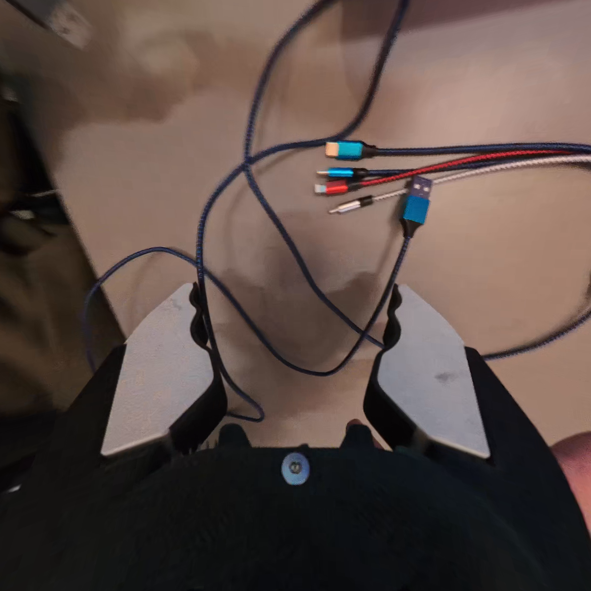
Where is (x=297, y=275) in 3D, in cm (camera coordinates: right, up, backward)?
(0.2, 1.6, -19.9)

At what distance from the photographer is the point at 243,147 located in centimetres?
17.3

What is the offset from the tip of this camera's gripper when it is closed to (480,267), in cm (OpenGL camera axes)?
(12.3, 1.1, -2.1)

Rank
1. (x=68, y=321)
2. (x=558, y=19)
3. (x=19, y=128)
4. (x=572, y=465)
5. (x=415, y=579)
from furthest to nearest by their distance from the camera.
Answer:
(x=68, y=321), (x=19, y=128), (x=558, y=19), (x=572, y=465), (x=415, y=579)

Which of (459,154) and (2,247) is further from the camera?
(2,247)

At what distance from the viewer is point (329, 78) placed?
14.8 cm

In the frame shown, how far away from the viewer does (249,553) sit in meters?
0.040

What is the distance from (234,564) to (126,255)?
0.255m

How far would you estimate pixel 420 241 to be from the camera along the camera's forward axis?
168 millimetres

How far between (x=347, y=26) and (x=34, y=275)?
33.3 centimetres

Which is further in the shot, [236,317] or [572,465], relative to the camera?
[236,317]

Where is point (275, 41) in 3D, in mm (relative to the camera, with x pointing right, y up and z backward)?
(-12, 151, -147)

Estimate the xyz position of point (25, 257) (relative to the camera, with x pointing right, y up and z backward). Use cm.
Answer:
(-27.5, 3.8, -25.2)

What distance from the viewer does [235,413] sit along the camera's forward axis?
0.276m

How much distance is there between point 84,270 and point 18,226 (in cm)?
10.0

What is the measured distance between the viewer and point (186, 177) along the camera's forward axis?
0.191 metres

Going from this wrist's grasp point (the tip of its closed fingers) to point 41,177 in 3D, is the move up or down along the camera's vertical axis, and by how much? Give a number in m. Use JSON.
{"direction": "up", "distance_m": 0.106}

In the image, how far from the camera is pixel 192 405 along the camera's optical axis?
6.6cm

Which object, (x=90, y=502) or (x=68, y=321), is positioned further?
(x=68, y=321)

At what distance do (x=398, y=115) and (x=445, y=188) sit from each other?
5.2 cm

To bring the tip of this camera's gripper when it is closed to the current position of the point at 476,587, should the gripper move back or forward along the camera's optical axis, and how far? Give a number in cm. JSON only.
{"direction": "back", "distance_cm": 10.8}

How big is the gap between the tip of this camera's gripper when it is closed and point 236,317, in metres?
0.103

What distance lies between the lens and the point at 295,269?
0.647 feet

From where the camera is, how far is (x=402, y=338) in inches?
3.44

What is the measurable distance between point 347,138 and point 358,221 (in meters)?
0.051

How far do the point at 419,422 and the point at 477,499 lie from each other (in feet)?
0.055

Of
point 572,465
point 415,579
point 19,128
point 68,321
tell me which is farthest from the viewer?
point 68,321
